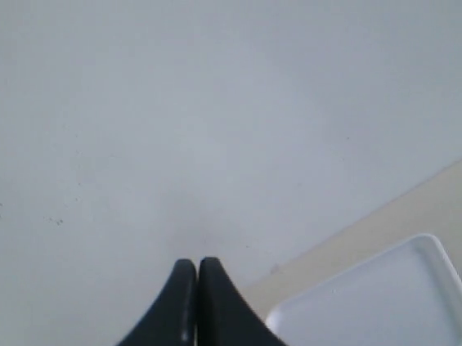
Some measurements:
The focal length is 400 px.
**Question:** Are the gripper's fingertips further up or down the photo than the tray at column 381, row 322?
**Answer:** up

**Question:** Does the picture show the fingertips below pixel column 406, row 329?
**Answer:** no

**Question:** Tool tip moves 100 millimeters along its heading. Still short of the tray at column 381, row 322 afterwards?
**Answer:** yes

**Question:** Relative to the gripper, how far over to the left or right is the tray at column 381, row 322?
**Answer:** right 8.2 inches

